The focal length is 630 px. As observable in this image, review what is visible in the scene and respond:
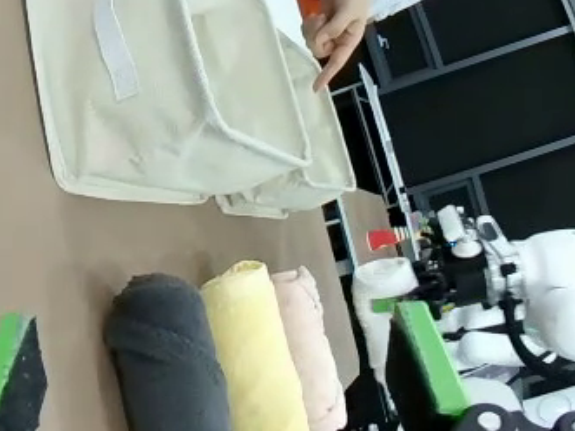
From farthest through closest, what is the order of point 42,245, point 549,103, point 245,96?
point 549,103 > point 245,96 > point 42,245

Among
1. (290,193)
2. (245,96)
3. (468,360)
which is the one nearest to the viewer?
(245,96)

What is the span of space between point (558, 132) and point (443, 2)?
1327 mm

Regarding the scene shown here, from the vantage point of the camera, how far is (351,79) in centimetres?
465.5

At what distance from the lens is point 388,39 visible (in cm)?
468.0

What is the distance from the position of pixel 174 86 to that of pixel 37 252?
0.15 m

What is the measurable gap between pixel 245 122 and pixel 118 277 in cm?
26.6

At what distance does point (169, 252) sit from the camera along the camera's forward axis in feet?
1.95

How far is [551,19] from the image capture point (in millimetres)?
4408

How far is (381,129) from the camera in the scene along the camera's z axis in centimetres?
464.1

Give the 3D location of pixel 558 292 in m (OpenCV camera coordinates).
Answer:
(0.402, 0.120, 0.873)

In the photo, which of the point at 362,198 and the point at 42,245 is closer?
the point at 42,245

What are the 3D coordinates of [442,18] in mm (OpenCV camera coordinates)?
(1222, -1484, 4603)

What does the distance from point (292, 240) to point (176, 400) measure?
23.96 inches

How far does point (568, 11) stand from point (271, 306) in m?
4.65

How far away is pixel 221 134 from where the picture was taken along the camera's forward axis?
17.25 inches

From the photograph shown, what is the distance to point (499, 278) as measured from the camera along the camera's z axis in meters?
0.89

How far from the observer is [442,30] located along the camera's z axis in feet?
15.11

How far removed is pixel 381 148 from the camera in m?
4.67

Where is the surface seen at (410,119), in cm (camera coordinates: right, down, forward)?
(94.6, -71.4, 469.5)

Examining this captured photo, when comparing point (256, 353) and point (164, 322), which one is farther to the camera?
point (256, 353)

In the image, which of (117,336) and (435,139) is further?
(435,139)

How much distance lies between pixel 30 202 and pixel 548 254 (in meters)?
0.75
